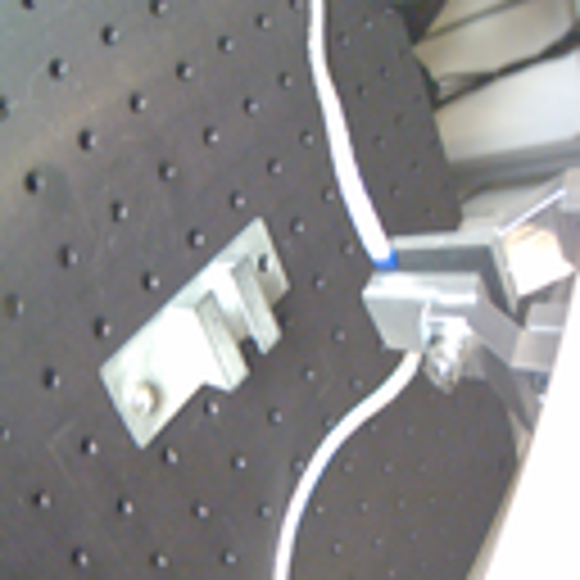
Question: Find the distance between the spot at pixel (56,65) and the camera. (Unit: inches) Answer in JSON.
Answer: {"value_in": 6.5}

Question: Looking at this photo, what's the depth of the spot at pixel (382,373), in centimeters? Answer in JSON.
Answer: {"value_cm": 27.1}

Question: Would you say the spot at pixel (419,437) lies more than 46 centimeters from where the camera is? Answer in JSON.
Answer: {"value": false}

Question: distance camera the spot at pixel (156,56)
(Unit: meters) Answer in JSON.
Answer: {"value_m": 0.187}

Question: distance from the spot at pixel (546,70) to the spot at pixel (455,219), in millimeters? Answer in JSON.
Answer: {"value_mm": 726}

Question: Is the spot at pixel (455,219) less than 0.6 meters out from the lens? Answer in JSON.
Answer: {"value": true}

